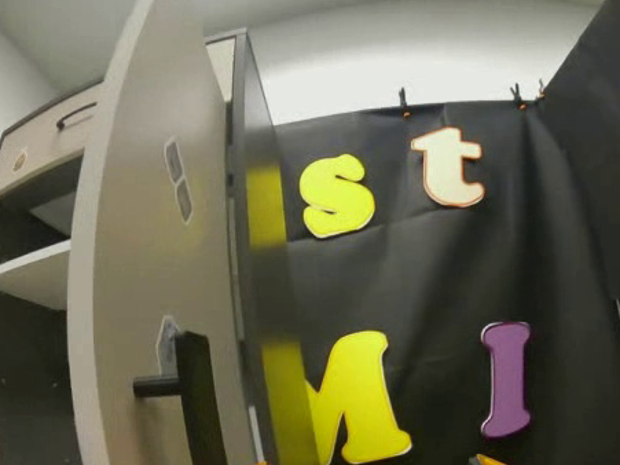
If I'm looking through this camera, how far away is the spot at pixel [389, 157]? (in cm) I'd say 94.1 cm.
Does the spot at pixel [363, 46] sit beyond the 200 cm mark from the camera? nope
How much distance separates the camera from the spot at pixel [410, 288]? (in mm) That's 812 mm.
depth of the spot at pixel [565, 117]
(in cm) Approximately 86.5 cm.
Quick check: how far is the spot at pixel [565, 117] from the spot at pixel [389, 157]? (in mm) Approximately 479 mm.
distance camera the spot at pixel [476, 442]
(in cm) Close to 68.3 cm.
